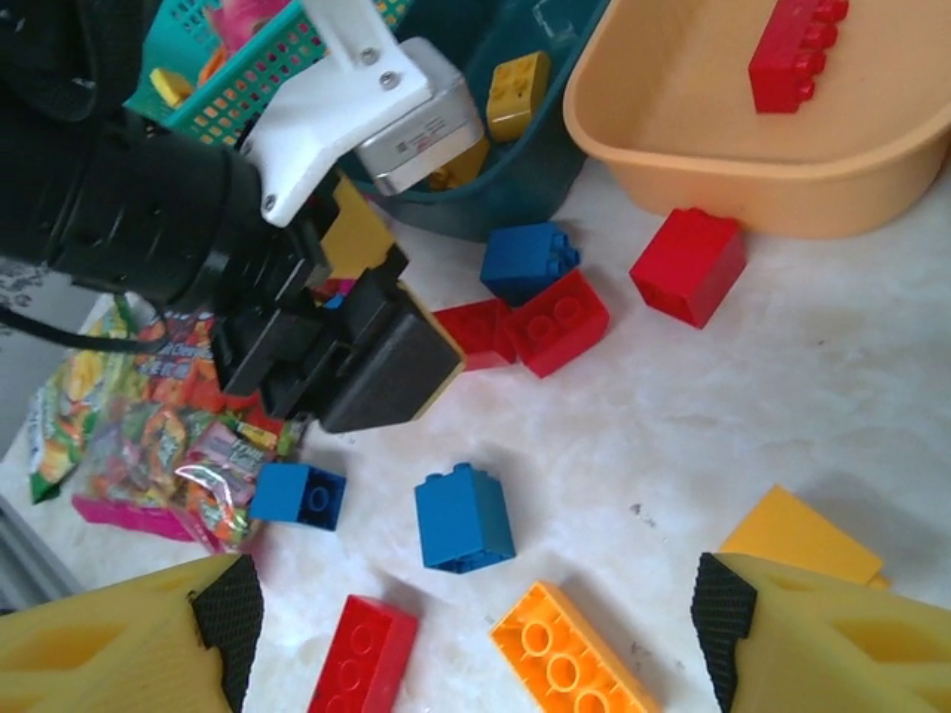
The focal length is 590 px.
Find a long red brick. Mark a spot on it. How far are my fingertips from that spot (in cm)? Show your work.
Where the fingertips would meet: at (479, 583), depth: about 9.3 cm
Long red brick: at (795, 51), depth: about 26.4 cm
Forward = object depth - fingertip depth = 26.4 - 9.3 = 17.1 cm
Right of the fingertips: about 14.5 cm
Down from the fingertips: about -17.8 cm
Total distance = sqrt(forward^2 + right^2 + down^2) = sqrt(17.1^2 + 14.5^2 + (-17.8)^2) = 28.6 cm
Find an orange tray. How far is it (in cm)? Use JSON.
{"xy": [713, 186], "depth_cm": 23.9}
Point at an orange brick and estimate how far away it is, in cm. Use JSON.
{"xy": [572, 670], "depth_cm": 22.7}
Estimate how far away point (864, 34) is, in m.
0.285
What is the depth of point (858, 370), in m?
0.232
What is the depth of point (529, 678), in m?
0.228
